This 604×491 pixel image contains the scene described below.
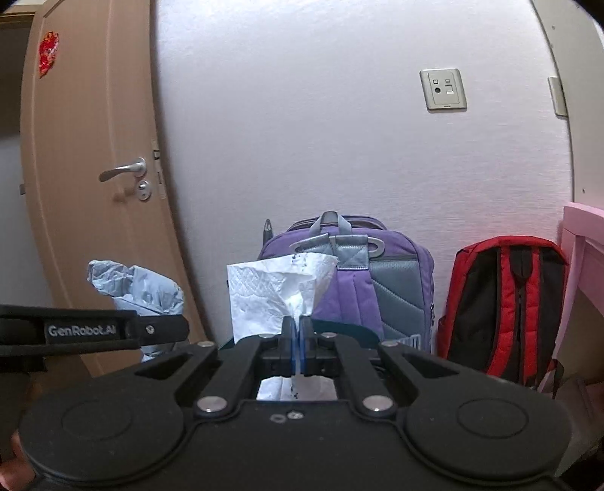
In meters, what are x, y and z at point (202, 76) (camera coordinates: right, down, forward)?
(-0.244, -0.457, 0.585)

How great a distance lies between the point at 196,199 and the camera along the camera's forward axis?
2.342 feet

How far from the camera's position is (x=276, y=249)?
1.537 feet

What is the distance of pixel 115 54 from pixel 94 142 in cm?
27.5

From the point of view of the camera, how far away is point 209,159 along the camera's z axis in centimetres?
66.0

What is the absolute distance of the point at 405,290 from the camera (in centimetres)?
40.5

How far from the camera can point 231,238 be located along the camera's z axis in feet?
2.338

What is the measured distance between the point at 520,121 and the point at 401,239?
36.3cm

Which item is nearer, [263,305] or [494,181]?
[263,305]

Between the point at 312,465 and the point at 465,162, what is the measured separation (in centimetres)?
55.9

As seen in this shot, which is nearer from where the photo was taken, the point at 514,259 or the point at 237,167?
the point at 514,259

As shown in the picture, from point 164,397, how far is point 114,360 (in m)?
1.165

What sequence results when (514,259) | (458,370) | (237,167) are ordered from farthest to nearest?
1. (237,167)
2. (514,259)
3. (458,370)

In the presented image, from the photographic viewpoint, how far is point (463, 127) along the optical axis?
16.73 inches

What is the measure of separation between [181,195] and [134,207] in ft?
0.452

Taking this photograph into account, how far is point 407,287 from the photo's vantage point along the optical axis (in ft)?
1.323

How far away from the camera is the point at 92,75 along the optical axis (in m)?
0.545

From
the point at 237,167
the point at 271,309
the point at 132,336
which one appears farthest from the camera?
the point at 237,167

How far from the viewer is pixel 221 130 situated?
0.622m

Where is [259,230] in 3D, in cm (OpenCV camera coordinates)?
(-9.2, -6.0, 67.5)

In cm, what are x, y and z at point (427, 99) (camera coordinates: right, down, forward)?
(24.7, -29.4, 43.3)

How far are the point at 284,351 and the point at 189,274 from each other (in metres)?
0.790

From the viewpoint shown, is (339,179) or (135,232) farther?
(135,232)
